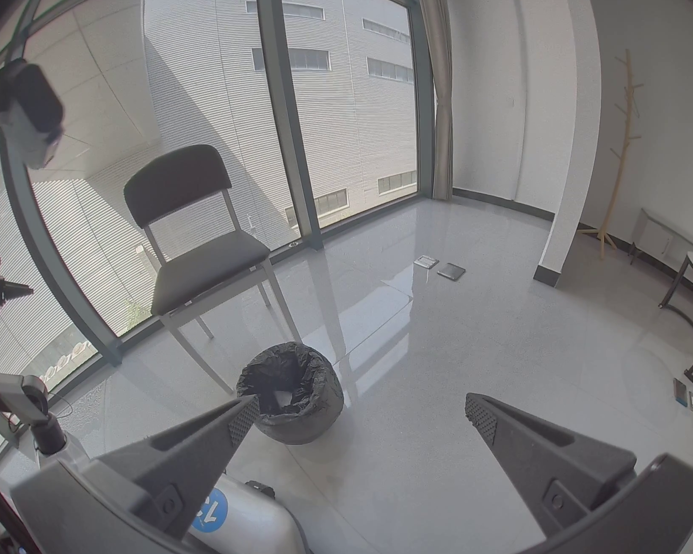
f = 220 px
In this image, the spot at column 411, row 374 is behind the spot at column 426, row 450 by roughly 5 inches.
The distance from the camera to the spot at column 454, row 427 comes out to 17 inches.
The camera depth at the spot at column 399, row 373 is 22 inches.
The distance from the camera to the spot at column 331, row 431 comes out to 19 inches.
Judging by eye, the spot at column 495, row 365 is 21 inches from the camera.
The distance between the lens and the spot at column 432, row 375 is 21 inches.
